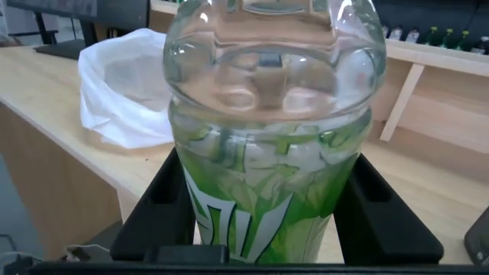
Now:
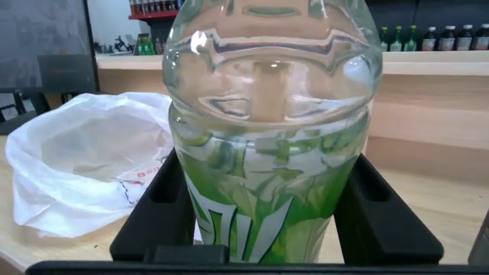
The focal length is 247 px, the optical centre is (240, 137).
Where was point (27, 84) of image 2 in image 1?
[83, 12]
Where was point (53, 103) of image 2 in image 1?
[99, 35]
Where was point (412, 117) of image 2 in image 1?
[442, 114]
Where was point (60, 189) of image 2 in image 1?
[119, 108]
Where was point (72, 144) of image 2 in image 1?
[127, 73]
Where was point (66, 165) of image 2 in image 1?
[121, 90]
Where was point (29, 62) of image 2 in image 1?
out of view
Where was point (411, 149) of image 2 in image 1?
[432, 144]
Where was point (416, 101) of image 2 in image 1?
[449, 100]
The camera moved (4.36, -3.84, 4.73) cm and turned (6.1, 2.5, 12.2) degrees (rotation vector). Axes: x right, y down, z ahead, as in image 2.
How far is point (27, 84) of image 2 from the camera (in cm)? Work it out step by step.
Same point in image 1: (83, 12)
Lens distortion: small
Corrected for the turn = (83, 12) rotated by (-6.1, -2.5, -12.2) degrees = (54, 76)
Disparity in x = 54 - 27 = 27 px
Pixels from centre = 54 - 240 = -186 px
Depth = (focal length * move right - pixels from centre * move ahead) / disparity = (247 * 4.36 - (-186) * 4.73) / 27 = (1076.92 - (-879.78)) / 27 = 1956.7 / 27 = 72.5 cm
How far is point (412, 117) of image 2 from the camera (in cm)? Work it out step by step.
Same point in image 1: (442, 114)
Lens distortion: too large to triangulate
Depth by eye ~ 48.1 cm
